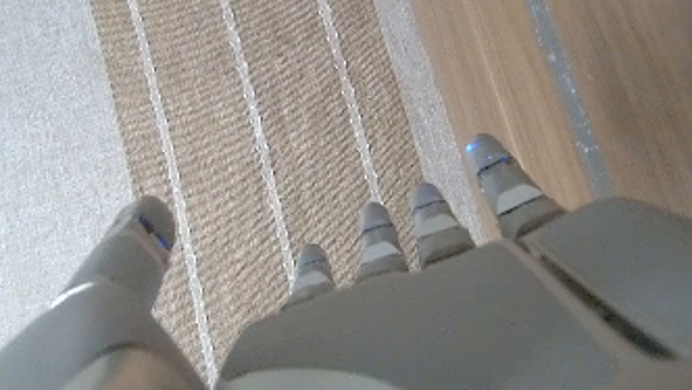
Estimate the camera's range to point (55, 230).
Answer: 517mm
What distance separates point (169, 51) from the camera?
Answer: 519mm
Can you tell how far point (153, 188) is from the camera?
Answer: 515mm
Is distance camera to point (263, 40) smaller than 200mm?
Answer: no
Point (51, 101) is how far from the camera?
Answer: 522mm
